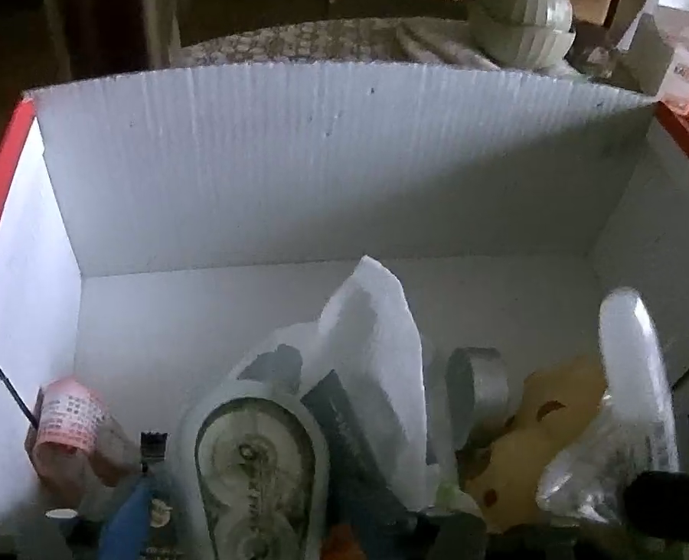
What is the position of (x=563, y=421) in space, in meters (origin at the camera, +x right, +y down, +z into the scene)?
(0.079, 0.047, 0.188)

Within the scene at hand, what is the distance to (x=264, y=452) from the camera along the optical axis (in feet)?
0.524

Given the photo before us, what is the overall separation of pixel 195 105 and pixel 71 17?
9.4 cm

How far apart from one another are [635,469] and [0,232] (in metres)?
0.197

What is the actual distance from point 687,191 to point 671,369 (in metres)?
0.081

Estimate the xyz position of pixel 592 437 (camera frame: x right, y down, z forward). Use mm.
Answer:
(71, 41, 146)

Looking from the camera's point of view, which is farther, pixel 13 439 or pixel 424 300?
pixel 424 300

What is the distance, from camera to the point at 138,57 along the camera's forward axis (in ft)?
0.844

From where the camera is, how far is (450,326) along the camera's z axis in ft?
0.874

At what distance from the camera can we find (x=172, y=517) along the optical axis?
0.144 meters

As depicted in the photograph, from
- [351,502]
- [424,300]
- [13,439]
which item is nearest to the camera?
[351,502]

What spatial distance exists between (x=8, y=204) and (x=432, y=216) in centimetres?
18.5

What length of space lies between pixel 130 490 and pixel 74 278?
0.503ft

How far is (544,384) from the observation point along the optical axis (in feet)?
0.673

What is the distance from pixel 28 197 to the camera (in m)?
0.182

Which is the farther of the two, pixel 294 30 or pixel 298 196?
pixel 294 30

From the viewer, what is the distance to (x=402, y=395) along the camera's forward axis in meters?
0.156

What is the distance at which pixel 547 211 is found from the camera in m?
0.280

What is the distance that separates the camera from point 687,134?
0.722 ft

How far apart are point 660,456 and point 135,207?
21.9 centimetres

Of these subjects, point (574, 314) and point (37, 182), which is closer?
point (37, 182)

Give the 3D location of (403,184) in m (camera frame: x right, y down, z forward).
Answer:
(0.027, -0.043, 0.255)

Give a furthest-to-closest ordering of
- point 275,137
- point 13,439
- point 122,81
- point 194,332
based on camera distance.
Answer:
point 194,332 > point 275,137 > point 122,81 > point 13,439
